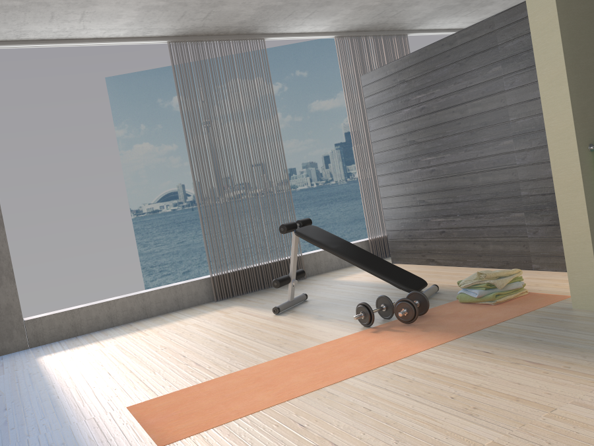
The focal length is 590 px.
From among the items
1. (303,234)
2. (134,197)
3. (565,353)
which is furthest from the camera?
(134,197)

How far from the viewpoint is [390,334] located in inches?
146

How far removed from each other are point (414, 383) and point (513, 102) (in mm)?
2895

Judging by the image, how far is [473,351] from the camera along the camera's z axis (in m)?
3.08

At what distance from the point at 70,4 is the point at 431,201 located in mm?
3693

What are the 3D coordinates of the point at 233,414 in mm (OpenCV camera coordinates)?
(-300, 912, 2805)

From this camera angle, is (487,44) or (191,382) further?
(487,44)

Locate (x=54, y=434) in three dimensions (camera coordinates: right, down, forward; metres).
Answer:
(-1.22, 1.07, 3.00)

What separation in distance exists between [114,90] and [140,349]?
34.1 metres

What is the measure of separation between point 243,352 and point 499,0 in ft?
16.9

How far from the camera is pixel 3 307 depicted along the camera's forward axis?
533 cm

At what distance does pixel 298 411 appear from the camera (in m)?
2.70

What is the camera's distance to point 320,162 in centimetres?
3566

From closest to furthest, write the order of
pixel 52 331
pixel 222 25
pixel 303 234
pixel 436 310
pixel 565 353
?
pixel 565 353 < pixel 436 310 < pixel 303 234 < pixel 52 331 < pixel 222 25

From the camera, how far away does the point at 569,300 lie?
12.3 ft

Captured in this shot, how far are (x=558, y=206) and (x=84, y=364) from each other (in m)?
3.49

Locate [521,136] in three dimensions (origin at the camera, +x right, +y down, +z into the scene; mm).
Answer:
(1838, -707, 4736)

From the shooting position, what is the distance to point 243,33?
630cm

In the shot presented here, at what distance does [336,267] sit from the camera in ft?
22.7

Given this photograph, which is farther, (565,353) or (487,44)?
(487,44)

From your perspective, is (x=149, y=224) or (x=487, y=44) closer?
(x=487, y=44)

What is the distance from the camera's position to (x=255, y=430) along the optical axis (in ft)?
8.44

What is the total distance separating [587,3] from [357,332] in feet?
8.09
